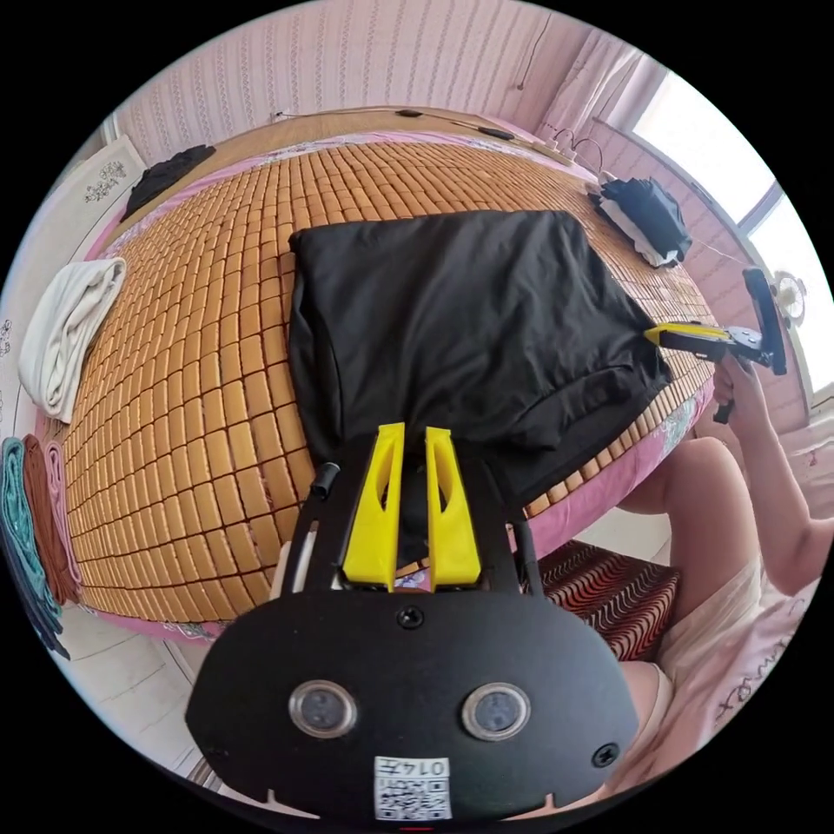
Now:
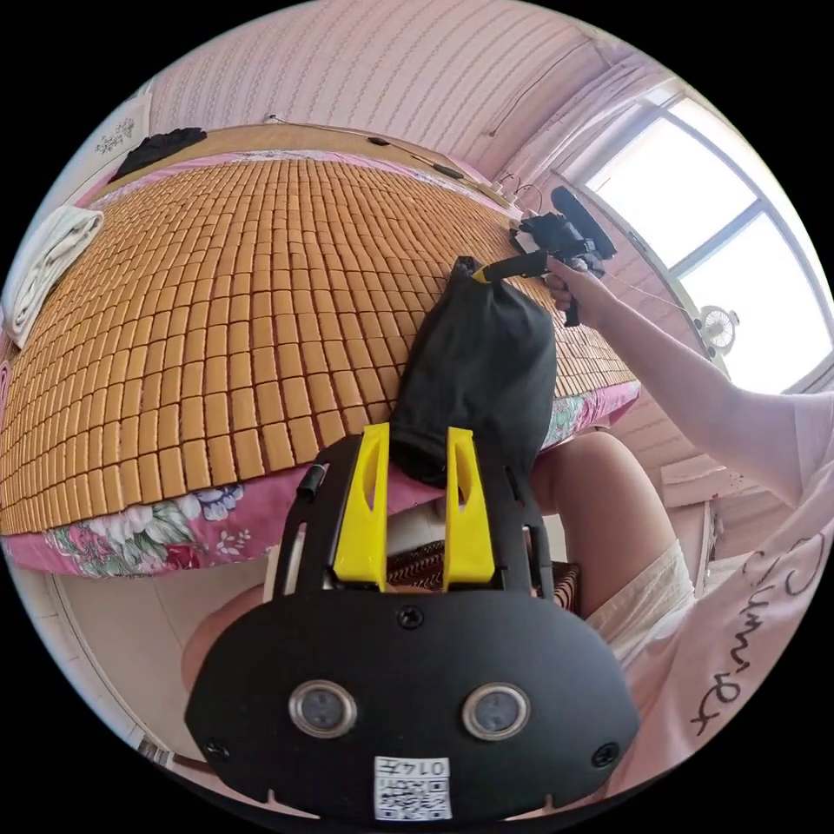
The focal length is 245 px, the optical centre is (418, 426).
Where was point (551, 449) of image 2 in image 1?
[669, 455]
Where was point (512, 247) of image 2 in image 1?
[600, 217]
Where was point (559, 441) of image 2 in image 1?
[672, 445]
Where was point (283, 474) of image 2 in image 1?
hidden
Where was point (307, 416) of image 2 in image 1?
hidden
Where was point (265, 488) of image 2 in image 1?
hidden
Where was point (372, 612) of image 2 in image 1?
on the gripper
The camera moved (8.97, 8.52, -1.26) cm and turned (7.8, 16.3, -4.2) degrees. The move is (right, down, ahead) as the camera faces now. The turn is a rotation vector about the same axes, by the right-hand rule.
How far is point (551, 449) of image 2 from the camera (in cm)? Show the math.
Same point in image 1: (669, 455)
Lens distortion: too large to triangulate
Depth by eye ≈ 43.7 cm
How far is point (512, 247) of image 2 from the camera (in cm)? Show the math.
Same point in image 1: (600, 217)
Lens distortion: too large to triangulate
Depth by eye ≈ 59.5 cm
